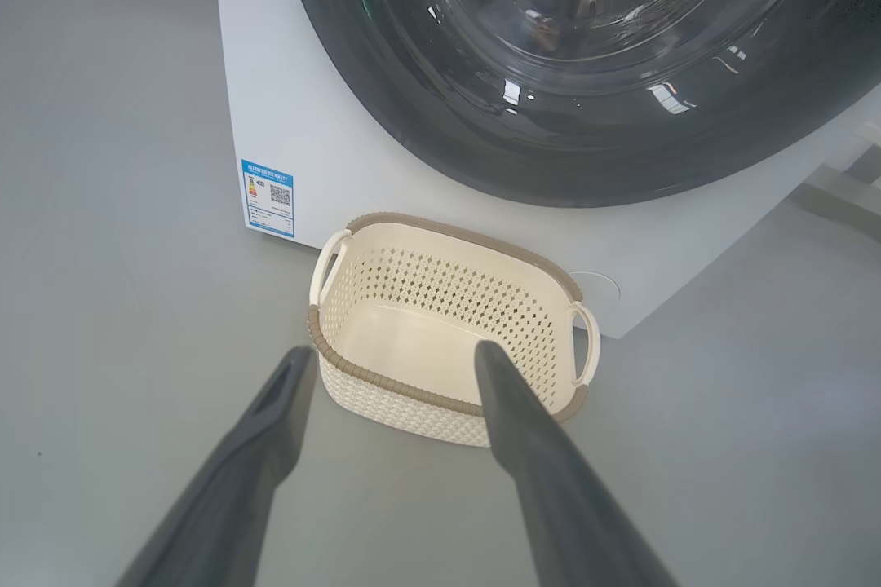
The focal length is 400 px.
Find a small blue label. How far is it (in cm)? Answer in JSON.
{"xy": [267, 184], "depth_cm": 47.3}
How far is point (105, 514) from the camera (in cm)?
32.7
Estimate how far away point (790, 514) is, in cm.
46.5
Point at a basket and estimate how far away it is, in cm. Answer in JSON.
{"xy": [430, 288], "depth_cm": 51.5}
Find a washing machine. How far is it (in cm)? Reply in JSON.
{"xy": [597, 129], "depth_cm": 32.7}
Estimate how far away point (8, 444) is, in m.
0.34
